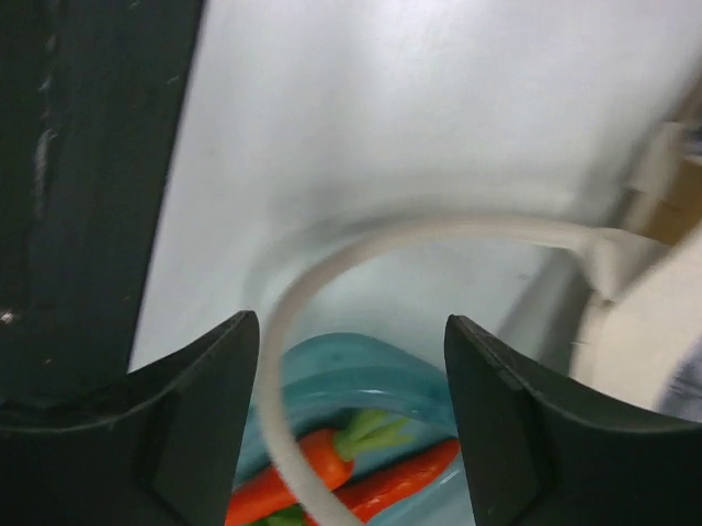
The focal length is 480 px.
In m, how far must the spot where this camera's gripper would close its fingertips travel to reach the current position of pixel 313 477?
0.113

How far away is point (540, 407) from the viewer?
7.4 cm

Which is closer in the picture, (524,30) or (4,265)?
(524,30)

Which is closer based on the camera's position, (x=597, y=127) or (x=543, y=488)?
(x=543, y=488)

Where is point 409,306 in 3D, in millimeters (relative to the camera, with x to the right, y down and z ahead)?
(39, 29, 315)

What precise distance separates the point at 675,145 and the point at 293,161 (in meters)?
0.198

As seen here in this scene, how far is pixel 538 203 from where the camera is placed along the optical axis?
0.280 metres

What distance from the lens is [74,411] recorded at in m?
0.071

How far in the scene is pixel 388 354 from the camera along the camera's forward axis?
0.318m

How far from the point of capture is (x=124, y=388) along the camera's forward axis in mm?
85

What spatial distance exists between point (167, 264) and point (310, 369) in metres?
0.113

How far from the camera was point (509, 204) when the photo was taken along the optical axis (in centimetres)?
27.9

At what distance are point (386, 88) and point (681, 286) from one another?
17.6 cm

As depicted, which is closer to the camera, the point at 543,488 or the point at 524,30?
the point at 543,488

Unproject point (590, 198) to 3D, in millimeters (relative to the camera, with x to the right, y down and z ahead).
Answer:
(142, -38, 279)

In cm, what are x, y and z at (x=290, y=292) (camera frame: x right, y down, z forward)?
(-3.1, 1.5, 24.8)

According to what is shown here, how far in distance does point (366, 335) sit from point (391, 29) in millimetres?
190

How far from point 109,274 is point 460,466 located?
0.301 m

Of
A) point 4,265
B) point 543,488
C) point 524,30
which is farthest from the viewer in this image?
point 4,265

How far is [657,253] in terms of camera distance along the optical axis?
0.224 metres

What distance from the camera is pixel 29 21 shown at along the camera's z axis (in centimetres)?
22.0

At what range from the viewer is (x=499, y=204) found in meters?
0.279

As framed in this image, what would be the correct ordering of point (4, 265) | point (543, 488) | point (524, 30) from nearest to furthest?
point (543, 488) → point (524, 30) → point (4, 265)

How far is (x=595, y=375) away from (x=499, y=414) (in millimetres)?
198

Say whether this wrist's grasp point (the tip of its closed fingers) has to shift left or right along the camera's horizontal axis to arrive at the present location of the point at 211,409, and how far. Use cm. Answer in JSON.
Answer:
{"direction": "left", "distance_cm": 2.9}

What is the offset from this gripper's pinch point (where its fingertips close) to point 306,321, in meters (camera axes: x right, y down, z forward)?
(-0.029, 0.021, 0.169)

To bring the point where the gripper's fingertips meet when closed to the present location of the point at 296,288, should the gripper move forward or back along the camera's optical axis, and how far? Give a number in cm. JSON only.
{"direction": "forward", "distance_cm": 9.9}
